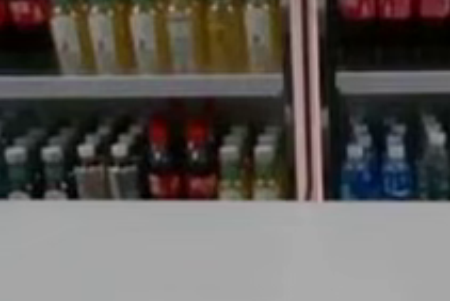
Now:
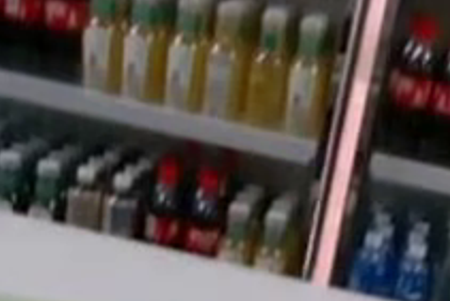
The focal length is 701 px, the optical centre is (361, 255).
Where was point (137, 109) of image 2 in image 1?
[116, 82]
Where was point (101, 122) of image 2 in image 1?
[87, 101]
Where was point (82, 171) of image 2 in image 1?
[81, 150]
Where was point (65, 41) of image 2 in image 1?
[36, 35]
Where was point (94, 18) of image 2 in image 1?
[56, 6]
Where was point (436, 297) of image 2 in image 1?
[422, 189]
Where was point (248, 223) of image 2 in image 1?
[240, 161]
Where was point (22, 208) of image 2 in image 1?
[38, 195]
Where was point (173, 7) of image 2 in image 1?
out of view
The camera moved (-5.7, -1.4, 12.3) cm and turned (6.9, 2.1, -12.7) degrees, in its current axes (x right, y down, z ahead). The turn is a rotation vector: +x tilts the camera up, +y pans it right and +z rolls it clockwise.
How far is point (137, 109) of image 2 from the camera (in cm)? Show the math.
Match in image 1: (116, 82)
Lens distortion: small
Corrected for the turn = (116, 82) rotated by (-6.9, -2.1, 12.7) degrees = (128, 116)
Disparity in x = 128 - 137 = -9 px, too small to triangulate
Depth by eye ≈ 120.9 cm
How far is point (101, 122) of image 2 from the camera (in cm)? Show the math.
Match in image 1: (87, 101)
Lens distortion: small
Corrected for the turn = (87, 101) rotated by (-6.9, -2.1, 12.7) degrees = (95, 127)
Disparity in x = 95 - 101 = -6 px, too small to triangulate
Depth by eye ≈ 144.2 cm
